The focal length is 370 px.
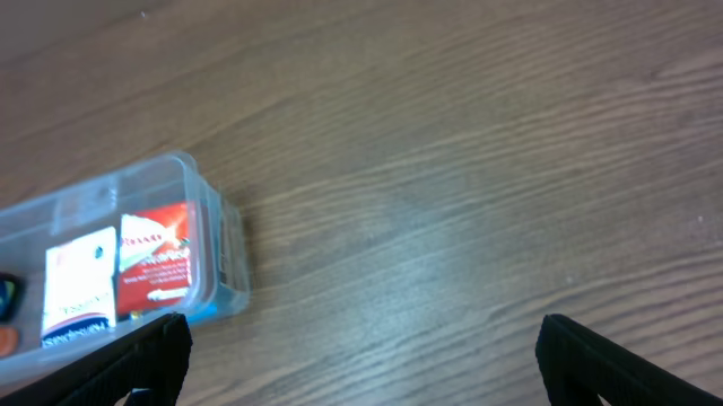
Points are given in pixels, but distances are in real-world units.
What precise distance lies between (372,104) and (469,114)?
103 millimetres

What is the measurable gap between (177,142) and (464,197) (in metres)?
0.335

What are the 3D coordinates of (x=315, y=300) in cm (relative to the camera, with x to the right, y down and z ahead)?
(-3.9, 9.0, 33.3)

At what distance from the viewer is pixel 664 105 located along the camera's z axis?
1.086ft

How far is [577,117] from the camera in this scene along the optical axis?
0.344 meters

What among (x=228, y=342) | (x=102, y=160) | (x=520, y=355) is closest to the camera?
(x=520, y=355)

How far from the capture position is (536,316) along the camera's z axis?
291 mm

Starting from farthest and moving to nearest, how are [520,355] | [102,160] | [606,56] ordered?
[102,160] → [606,56] → [520,355]

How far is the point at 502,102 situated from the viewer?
1.203ft

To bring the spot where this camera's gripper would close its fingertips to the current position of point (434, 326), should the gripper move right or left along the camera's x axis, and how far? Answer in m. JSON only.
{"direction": "right", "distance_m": 0.063}

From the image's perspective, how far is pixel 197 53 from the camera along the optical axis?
0.487 meters

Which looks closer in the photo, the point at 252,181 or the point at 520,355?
the point at 520,355

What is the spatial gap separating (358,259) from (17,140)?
513 millimetres

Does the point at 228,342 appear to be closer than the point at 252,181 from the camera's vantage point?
Yes

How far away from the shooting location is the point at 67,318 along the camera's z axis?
13.01 inches

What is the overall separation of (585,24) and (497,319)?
319mm

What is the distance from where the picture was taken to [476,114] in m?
0.367

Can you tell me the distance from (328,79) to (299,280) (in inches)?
9.08

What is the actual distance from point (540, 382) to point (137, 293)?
32.5 centimetres

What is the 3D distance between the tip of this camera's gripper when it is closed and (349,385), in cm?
23.7

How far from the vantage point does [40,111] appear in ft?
1.674

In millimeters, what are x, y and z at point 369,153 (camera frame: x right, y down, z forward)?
(12, -49, 376)

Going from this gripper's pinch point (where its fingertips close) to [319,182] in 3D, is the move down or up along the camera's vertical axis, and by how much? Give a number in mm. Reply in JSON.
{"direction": "up", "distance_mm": 55}

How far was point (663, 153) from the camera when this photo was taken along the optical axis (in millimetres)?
316

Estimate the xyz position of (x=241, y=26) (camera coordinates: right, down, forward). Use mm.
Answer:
(-157, -235, 488)

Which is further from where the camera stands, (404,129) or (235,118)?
(235,118)

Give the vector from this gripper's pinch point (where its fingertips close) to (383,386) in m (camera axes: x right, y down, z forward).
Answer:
(0.021, 0.115, 0.201)
